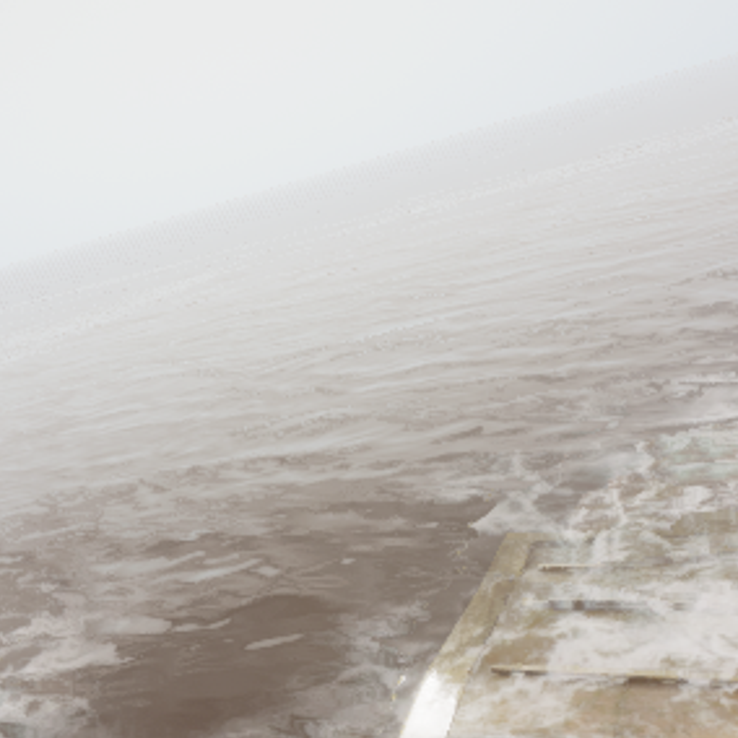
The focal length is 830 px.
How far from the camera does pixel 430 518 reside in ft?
58.1

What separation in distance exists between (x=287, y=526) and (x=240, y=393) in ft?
49.1

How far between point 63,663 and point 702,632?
11266 mm

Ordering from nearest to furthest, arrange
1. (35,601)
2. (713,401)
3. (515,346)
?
(35,601) → (713,401) → (515,346)

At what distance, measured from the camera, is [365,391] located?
29.0 meters

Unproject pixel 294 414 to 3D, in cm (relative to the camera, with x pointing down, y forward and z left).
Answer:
(169, 2839, 264)

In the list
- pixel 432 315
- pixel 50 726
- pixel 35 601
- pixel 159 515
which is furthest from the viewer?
pixel 432 315

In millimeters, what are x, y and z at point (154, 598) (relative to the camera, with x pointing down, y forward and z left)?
(4951, 16966, 4608)

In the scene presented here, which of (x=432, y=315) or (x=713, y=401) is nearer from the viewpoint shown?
(x=713, y=401)

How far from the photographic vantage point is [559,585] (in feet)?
40.8

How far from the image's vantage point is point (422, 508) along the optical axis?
1831 centimetres

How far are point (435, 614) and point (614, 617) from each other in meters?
3.51

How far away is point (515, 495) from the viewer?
17839mm

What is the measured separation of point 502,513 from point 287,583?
4.64 m

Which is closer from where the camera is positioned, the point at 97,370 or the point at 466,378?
the point at 466,378

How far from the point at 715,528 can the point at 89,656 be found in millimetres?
11187

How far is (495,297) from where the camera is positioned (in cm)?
3907

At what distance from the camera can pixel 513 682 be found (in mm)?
10204

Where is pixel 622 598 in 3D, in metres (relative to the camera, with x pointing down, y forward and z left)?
(3.29, 11.74, -3.51)

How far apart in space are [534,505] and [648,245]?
90.6 feet

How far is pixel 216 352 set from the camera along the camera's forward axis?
44236 millimetres

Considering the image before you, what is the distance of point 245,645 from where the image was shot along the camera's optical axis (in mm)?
14288

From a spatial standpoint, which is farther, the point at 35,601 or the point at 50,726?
the point at 35,601
